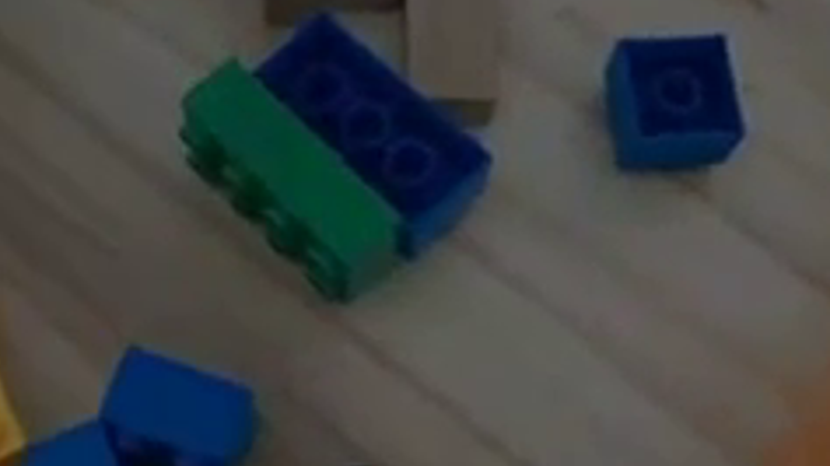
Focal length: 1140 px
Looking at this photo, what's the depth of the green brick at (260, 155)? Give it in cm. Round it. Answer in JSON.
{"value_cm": 29}

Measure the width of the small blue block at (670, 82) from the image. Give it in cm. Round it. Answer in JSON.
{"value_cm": 4}

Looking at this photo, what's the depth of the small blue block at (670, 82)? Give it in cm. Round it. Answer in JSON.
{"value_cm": 32}

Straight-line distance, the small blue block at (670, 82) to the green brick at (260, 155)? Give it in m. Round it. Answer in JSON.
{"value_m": 0.12}

